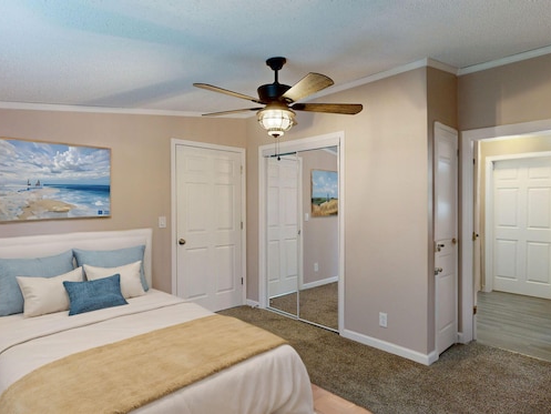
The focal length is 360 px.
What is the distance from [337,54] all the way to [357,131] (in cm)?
93

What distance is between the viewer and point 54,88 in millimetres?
3049

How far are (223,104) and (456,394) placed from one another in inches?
134

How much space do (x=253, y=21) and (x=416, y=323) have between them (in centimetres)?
268

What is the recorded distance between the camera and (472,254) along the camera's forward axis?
3.45 m

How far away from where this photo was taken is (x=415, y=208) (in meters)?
3.08

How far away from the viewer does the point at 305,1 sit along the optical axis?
6.43 feet

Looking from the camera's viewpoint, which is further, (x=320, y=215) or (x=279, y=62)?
(x=320, y=215)

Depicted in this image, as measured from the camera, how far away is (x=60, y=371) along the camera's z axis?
1858mm

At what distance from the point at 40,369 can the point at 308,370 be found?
75.6 inches

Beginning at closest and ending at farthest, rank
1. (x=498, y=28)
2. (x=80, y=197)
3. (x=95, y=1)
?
(x=95, y=1) < (x=498, y=28) < (x=80, y=197)

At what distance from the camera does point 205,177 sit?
14.7 ft

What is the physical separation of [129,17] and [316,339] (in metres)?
3.14

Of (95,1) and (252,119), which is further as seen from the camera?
(252,119)

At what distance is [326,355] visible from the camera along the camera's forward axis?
3258mm

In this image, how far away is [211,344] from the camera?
216cm

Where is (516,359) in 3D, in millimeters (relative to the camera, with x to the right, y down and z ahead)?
(2087, 1316, 3039)

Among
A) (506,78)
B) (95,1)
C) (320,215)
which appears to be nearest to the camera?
(95,1)

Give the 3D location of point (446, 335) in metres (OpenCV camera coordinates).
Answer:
(1.59, 1.19, 3.28)

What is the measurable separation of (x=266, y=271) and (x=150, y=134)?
217 cm

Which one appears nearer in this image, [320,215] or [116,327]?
[116,327]

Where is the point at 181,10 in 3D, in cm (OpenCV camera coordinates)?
(-52, -108, 201)

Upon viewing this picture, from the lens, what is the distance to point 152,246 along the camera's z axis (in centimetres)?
406
